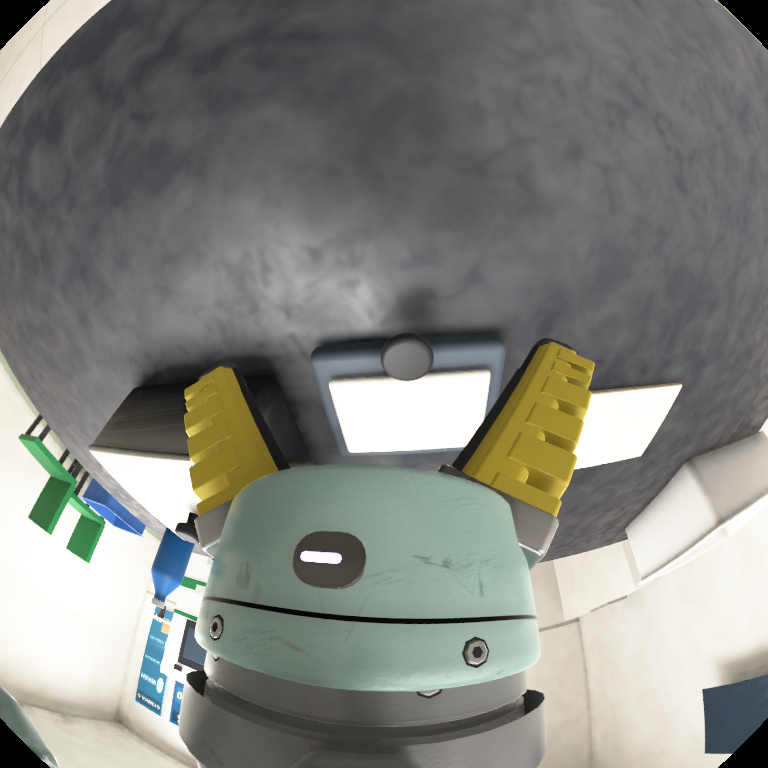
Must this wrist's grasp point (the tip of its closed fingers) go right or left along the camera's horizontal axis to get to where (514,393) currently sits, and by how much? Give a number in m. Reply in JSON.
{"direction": "right", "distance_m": 0.038}

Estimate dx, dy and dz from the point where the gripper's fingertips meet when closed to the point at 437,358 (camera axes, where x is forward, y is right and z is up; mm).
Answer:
(114, 41, 18)

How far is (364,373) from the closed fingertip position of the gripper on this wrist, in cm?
12.7

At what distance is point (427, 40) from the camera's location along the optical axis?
0.336 ft

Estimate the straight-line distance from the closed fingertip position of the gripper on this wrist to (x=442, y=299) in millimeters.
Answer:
131

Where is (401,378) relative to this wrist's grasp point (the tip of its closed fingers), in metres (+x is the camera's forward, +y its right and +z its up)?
(0.092, 0.012, 0.002)

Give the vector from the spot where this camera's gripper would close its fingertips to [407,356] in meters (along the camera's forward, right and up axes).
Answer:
(0.080, 0.016, 0.016)

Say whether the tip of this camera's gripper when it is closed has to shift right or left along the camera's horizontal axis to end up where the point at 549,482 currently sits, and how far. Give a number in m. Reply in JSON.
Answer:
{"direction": "right", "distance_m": 0.037}

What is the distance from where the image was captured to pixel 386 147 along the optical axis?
0.510ft

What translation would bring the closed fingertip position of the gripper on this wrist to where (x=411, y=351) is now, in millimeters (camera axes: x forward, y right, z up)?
(78, 18, 19)

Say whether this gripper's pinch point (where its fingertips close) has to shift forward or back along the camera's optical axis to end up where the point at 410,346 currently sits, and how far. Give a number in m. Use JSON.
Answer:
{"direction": "forward", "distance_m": 0.075}

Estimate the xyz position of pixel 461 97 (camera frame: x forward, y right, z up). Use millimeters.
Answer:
(129, 49, 181)

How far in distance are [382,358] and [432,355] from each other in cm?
3.3

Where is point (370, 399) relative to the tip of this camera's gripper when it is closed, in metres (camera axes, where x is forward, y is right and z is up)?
(0.131, -0.011, -0.014)

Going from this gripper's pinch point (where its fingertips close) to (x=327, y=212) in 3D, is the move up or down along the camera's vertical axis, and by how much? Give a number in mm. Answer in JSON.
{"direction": "up", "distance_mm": 116}

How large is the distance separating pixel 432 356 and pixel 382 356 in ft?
0.108

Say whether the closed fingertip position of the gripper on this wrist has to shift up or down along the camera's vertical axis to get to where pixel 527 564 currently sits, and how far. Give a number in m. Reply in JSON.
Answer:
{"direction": "down", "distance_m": 0.036}

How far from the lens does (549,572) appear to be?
2.549 m

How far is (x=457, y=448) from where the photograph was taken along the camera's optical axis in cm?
30.0

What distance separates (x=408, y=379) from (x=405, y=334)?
33mm
